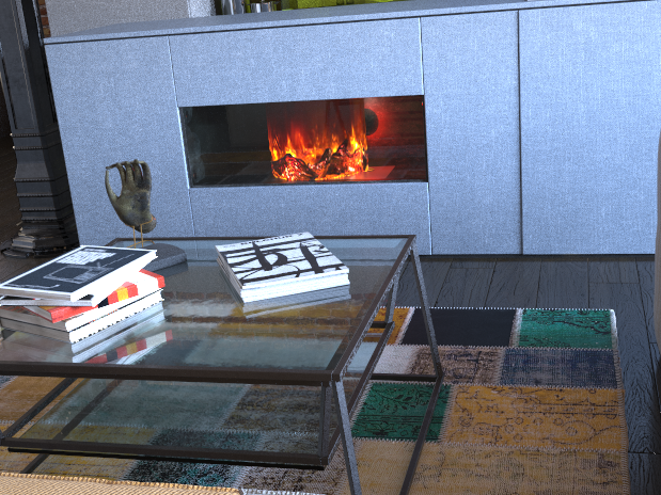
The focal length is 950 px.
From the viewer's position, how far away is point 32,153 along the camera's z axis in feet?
12.4

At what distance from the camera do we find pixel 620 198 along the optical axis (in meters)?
3.10

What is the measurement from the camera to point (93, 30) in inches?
143

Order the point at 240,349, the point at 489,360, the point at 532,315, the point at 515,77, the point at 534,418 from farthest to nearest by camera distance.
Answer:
the point at 515,77 > the point at 532,315 > the point at 489,360 > the point at 534,418 > the point at 240,349

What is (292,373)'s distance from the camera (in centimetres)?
151

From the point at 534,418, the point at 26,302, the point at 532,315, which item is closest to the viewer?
the point at 26,302

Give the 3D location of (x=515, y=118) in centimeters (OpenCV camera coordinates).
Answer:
(60, -42, 311)

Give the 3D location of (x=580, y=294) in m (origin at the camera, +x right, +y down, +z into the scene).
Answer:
(0.75, 0.14, 2.87)

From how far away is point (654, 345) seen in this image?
8.14 feet

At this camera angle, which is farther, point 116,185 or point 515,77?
point 116,185

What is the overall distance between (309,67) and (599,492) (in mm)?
1859

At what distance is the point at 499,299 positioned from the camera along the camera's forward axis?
2.89 m

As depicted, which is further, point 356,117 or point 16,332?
point 356,117

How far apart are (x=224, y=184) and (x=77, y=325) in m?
1.76

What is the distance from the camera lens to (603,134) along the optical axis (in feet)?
10.0

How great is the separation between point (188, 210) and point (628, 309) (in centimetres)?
161

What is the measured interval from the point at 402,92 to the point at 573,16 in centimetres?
59

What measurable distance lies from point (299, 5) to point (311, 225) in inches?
111

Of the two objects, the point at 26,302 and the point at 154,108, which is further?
the point at 154,108

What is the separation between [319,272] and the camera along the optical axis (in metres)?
1.89

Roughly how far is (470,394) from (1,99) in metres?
5.43

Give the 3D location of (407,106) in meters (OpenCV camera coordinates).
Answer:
(0.26, -0.47, 3.20)

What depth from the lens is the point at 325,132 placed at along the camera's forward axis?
10.8 feet
